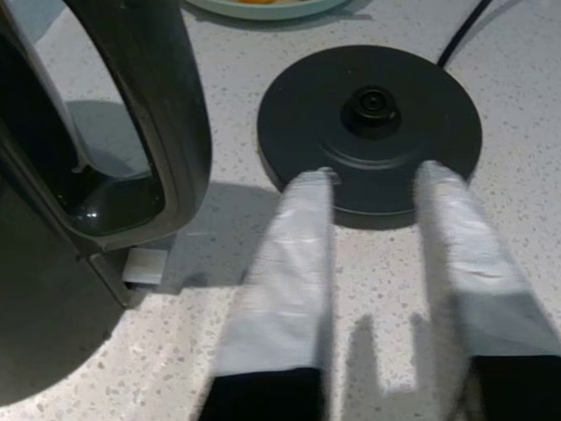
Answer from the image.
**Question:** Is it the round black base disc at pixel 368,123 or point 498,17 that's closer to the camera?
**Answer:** round black base disc at pixel 368,123

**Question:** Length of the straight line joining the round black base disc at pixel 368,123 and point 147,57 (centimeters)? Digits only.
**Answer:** 19.1

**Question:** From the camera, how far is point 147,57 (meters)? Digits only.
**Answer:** 0.146

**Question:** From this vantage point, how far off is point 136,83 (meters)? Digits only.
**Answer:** 0.151

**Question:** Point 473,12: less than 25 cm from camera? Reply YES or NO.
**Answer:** NO

